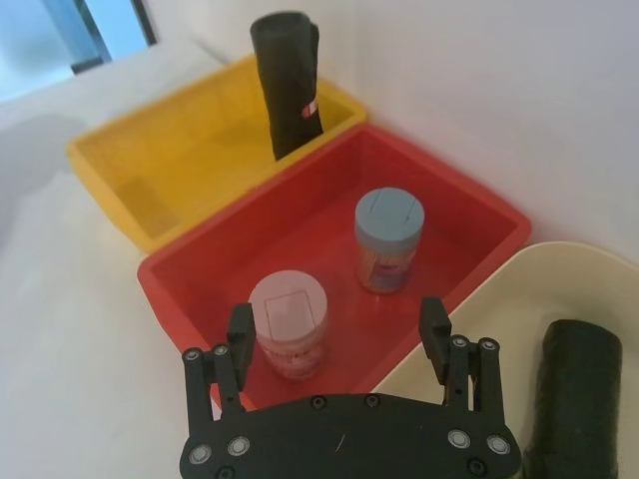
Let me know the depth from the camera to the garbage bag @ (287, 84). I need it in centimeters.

31.2

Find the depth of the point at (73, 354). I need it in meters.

0.317

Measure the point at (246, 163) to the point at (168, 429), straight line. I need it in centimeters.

27.1

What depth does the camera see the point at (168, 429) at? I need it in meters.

0.281

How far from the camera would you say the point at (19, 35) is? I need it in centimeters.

174.6

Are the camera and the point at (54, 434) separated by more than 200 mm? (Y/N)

Y

